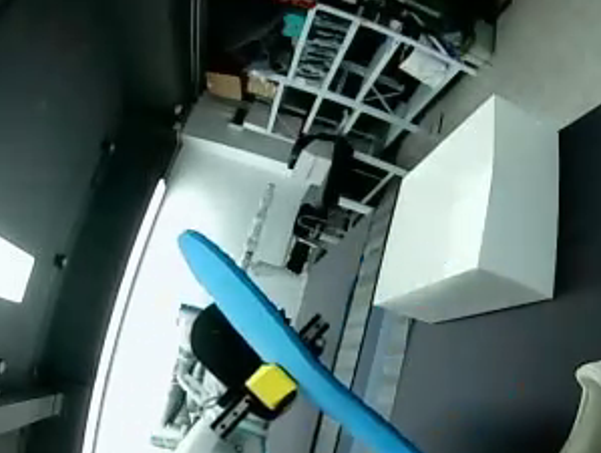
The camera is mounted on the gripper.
Query: Measure the straight-line distance from the spot at pixel (302, 200) to the spot at pixel (316, 139). Report lengths in m. Leave out the unit.
Result: 0.75
Query: Please compute the straight-line distance between the spot at pixel (73, 61) and the spot at pixel (129, 115). Report lengths in m. Leave out the unit.
Result: 1.83
Query: camera to the spot at pixel (316, 139) distance pls
Report lengths in m. Leave out the unit.
Result: 4.04
Query: In this image, which is closer: the spot at pixel (250, 65) or the spot at pixel (73, 61)?
Result: spot at pixel (73, 61)
Query: Is the spot at pixel (129, 115) further back in the scene than the spot at pixel (41, 176)? Yes or no?
Result: Yes.
Query: camera to the spot at pixel (302, 200) distance pls
Report lengths in m. Leave out the unit.
Result: 4.52
